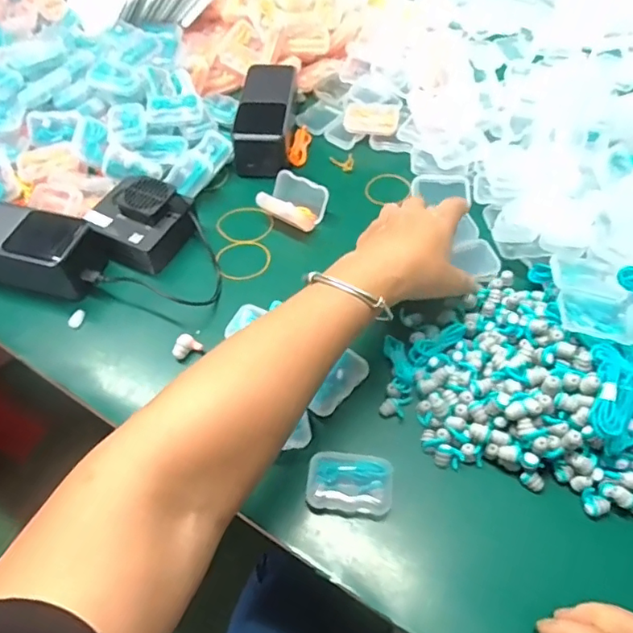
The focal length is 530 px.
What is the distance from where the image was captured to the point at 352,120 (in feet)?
1.848

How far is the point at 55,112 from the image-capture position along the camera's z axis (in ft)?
1.743

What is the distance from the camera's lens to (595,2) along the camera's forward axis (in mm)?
642

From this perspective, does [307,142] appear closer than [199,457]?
No

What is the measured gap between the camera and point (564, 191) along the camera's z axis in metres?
0.465

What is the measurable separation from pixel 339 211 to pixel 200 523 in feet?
1.191

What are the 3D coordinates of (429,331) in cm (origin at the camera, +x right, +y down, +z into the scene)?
(8.9, 1.2, 42.2)

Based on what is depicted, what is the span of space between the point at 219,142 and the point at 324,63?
0.184 meters

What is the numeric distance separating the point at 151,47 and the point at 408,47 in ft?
0.977

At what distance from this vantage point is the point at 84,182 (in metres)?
0.477

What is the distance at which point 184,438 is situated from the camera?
23.8cm

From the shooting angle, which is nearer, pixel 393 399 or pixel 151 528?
pixel 151 528

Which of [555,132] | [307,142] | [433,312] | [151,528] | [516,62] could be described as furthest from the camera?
[516,62]

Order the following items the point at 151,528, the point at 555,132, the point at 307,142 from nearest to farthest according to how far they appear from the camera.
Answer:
the point at 151,528 < the point at 555,132 < the point at 307,142

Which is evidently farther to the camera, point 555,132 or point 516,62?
point 516,62

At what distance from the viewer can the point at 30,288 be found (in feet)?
1.461

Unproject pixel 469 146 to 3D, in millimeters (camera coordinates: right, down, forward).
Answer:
(150, -166, 523)

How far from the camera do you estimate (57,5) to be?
2.252 feet

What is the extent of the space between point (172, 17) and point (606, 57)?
52.1 centimetres

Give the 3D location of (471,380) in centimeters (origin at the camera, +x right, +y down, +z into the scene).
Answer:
(10.7, 4.4, 36.7)

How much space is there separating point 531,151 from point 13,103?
503 mm

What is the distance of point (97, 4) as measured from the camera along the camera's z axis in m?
0.700

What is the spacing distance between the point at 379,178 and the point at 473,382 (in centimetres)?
25.1
